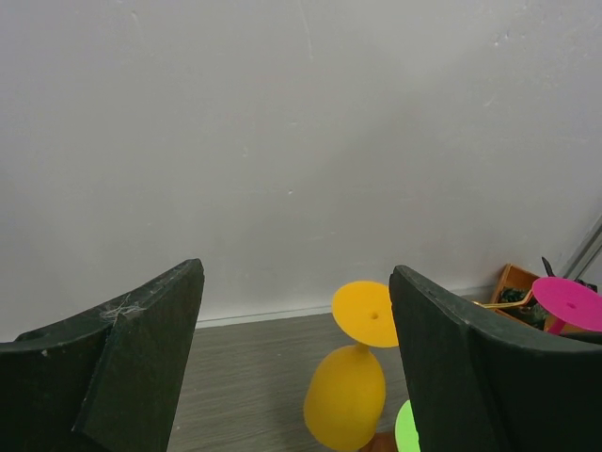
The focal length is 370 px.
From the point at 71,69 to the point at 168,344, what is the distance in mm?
376

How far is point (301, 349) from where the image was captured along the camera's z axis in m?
0.588

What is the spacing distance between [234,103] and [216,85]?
1.12 inches

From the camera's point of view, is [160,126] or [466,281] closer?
[160,126]

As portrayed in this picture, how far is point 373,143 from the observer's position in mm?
518

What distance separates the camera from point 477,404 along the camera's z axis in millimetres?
77

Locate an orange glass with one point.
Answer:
(347, 396)

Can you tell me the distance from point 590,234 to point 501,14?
1.901ft

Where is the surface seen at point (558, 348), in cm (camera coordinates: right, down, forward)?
(4.5, 2.1, 6.4)

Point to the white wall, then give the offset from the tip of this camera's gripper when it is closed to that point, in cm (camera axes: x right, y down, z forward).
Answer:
(283, 141), offset (-2.0, -12.8, 33.0)

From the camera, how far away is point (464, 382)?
0.083 meters

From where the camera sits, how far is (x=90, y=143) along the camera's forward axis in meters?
0.415

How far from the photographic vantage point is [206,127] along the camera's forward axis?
442 mm

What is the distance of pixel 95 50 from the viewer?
36.6 cm

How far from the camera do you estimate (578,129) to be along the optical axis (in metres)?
0.610

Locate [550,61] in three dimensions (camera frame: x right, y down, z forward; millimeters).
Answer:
(357, -237, 520)

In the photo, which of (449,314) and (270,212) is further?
(270,212)

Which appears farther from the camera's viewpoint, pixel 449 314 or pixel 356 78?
pixel 356 78

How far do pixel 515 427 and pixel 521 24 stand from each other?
566 millimetres
